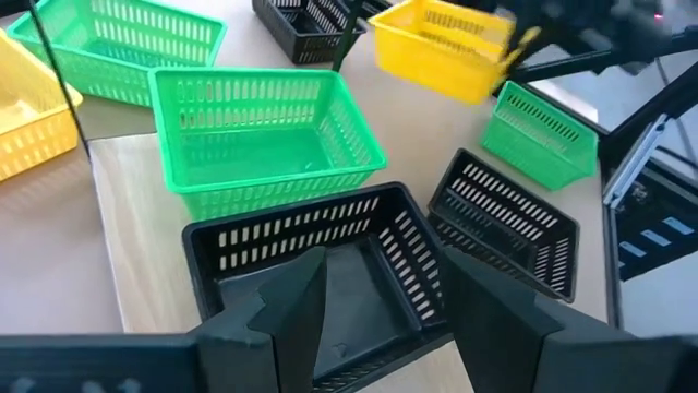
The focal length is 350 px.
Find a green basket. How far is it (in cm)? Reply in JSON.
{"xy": [269, 145], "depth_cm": 32.6}
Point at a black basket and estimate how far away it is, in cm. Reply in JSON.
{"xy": [491, 218], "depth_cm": 41.5}
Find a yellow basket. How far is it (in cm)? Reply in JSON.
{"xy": [37, 124], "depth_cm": 25.9}
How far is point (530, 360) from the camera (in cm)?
6.1
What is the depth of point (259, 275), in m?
0.260
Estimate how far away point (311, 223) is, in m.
0.248
